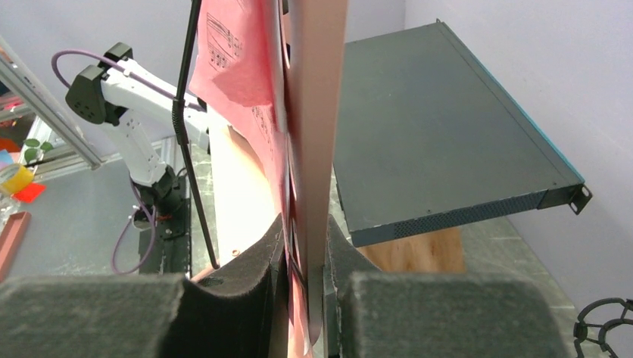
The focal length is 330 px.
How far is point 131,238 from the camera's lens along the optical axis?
32.61 inches

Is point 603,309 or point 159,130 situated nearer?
point 603,309

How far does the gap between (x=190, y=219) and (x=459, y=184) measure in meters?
0.670

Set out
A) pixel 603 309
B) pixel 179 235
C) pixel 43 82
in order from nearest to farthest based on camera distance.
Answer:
pixel 603 309 < pixel 179 235 < pixel 43 82

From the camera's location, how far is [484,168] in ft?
1.380

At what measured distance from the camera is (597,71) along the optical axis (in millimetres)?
441

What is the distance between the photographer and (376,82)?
573 millimetres

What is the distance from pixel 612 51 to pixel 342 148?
374mm

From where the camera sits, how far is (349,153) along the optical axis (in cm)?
47.8

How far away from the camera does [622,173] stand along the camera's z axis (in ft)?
1.463

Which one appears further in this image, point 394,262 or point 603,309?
point 394,262

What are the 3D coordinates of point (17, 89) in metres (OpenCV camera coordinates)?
(-0.737, -0.221, 0.816)

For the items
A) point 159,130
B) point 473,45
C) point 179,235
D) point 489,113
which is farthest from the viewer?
point 159,130

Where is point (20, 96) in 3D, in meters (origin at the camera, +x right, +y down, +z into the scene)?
(-0.738, -0.206, 0.825)

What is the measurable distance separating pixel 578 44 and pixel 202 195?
2.764ft

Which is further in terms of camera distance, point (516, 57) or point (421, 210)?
point (516, 57)

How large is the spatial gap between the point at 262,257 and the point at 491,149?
434 millimetres

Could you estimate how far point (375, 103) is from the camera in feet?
1.762

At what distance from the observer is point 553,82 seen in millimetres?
517

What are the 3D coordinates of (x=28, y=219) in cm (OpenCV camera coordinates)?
(-80.0, 11.3, 91.8)

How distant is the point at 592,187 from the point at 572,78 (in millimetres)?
171

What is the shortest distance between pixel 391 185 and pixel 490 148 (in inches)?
5.78

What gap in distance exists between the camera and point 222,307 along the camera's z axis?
4.3 centimetres
